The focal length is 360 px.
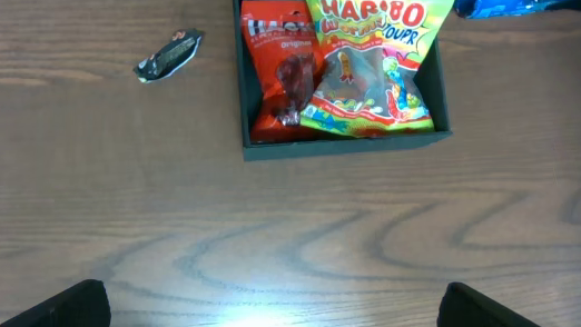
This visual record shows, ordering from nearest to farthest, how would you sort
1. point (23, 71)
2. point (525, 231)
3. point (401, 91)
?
1. point (401, 91)
2. point (23, 71)
3. point (525, 231)

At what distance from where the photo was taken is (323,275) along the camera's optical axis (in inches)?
15.64

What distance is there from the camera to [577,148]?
1.484 feet

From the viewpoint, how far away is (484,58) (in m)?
0.455

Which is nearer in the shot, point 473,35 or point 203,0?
point 203,0

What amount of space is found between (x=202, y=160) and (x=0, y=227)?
22.5cm

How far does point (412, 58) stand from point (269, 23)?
0.145 m

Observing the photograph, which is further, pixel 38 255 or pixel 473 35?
pixel 473 35

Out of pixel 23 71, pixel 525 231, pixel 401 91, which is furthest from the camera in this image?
pixel 525 231

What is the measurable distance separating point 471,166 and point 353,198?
14.7 cm

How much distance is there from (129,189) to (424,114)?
31.8 centimetres

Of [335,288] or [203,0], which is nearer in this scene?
[335,288]

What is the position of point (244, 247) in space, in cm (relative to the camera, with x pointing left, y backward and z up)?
(5.1, -39.2, -9.2)

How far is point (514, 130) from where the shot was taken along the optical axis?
1.464 feet

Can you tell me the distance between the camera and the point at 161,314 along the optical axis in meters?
0.372

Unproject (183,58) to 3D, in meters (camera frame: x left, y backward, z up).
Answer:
(0.121, -0.404, 0.118)

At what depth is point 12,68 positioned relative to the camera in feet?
1.274

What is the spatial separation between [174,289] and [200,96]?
0.707ft

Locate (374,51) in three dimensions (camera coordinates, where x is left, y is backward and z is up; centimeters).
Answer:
(-7.7, -34.2, 10.4)

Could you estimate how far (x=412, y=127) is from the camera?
362 mm

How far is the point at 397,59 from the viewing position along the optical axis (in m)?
0.363

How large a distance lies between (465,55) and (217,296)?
1.334 feet

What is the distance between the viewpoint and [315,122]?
346 mm
